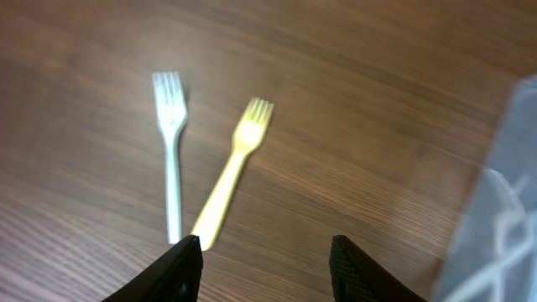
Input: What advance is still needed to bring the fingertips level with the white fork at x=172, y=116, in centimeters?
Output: 19.1 cm
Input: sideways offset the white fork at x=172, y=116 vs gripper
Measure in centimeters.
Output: left by 9.7 cm
